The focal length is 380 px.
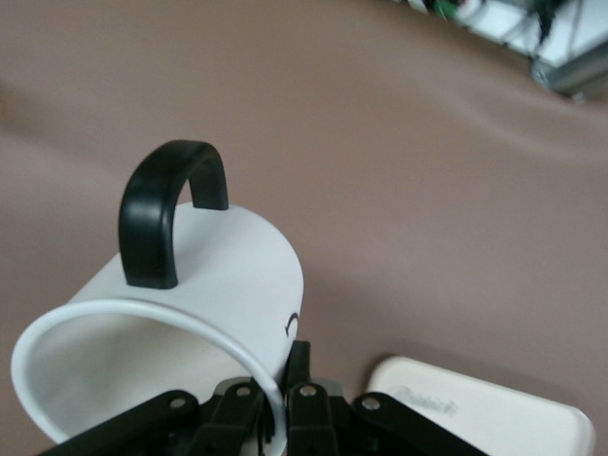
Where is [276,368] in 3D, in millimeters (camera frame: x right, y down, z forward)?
(-9, 46, 124)

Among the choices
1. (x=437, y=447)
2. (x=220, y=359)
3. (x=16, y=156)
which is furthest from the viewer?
(x=16, y=156)

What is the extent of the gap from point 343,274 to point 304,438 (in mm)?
349

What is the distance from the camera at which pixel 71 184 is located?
0.393 m

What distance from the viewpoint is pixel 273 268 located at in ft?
0.470

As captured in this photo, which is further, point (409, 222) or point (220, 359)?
point (409, 222)

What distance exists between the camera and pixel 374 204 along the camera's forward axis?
44.6 centimetres

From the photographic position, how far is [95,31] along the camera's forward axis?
403 millimetres

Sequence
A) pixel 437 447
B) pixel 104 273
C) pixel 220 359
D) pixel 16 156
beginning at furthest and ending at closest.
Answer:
pixel 16 156 → pixel 220 359 → pixel 104 273 → pixel 437 447

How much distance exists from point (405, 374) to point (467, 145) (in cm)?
29.1

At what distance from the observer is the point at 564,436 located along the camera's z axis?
47.1 centimetres

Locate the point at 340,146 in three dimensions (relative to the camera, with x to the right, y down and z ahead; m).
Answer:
(0.043, -0.096, 0.443)

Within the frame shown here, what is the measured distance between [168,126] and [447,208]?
339 millimetres

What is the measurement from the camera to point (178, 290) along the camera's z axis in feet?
0.375

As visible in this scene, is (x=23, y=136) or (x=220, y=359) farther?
(x=23, y=136)

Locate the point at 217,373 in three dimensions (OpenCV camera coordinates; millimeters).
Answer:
(-41, 70, 180)

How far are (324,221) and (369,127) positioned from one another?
0.125 m

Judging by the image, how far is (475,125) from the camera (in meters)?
0.472

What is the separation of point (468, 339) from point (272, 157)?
12.77 inches

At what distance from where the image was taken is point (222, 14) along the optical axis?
0.425 meters

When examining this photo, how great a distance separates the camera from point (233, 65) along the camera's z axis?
0.425m

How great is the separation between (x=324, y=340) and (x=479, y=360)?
0.200 m

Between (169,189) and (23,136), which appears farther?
(23,136)
